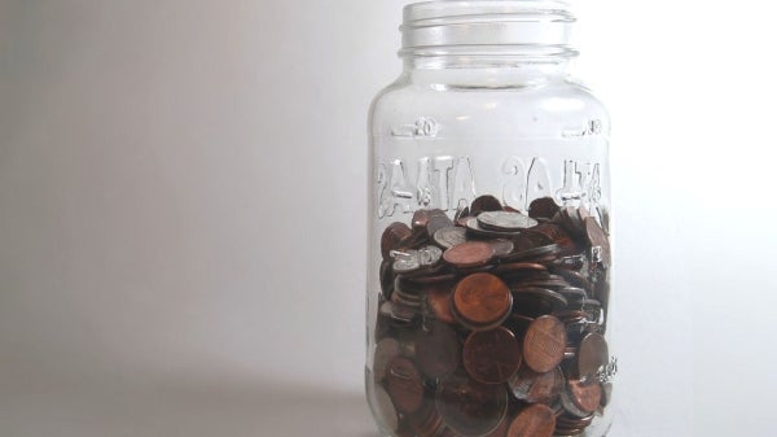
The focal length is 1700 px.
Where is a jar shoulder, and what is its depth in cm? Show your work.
Pixel: (488, 108)
Endpoints: (372, 108), (605, 110)
Size in the image = √((605 - 372)² + (110 - 108)²) = 233 px
Real size ≈ 8.8 cm
Distance from the camera = focal length · real size / size in the image = 1700 · 8.8 / 233 = 64.2 cm
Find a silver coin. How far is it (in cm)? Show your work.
Pixel: (505, 221)
Endpoints: (478, 219), (538, 223)
Size in the image = √((538 - 478)² + (223 - 219)²) = 60 px
Real size ≈ 2.1 cm
Distance from the camera = focal length · real size / size in the image = 1700 · 2.1 / 60 = 59.5 cm
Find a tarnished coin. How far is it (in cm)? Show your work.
Pixel: (491, 355)
Endpoints: (464, 359), (519, 352)
Size in the image = √((519 - 464)² + (359 - 352)²) = 55 px
Real size ≈ 1.9 cm
Distance from the camera = focal length · real size / size in the image = 1700 · 1.9 / 55 = 58.7 cm
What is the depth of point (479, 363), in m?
0.572
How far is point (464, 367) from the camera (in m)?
0.578
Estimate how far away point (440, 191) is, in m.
0.663
